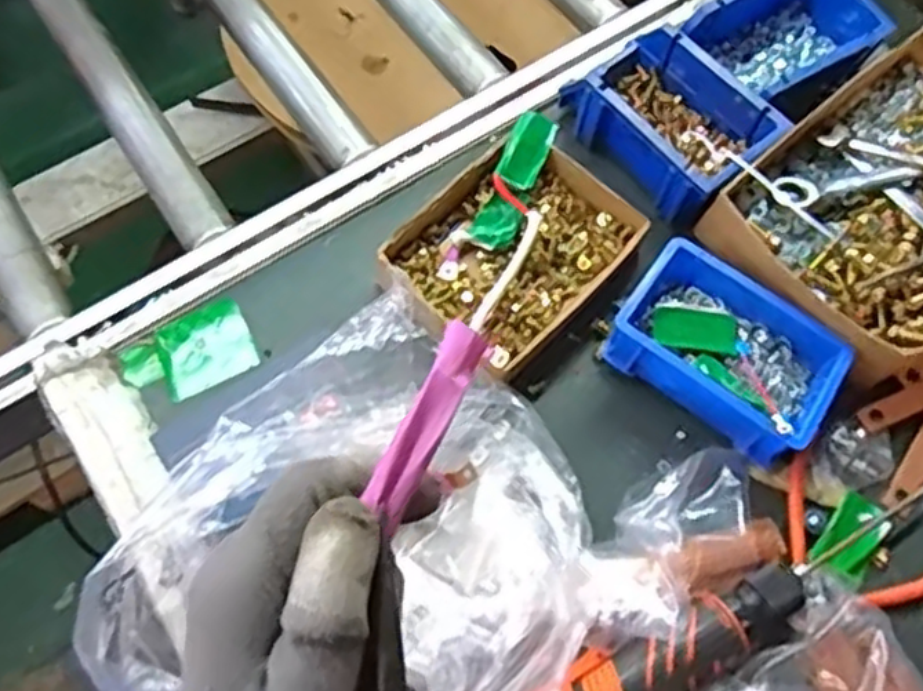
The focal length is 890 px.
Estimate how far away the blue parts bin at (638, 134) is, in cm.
73.2
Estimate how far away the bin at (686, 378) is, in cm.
63.9
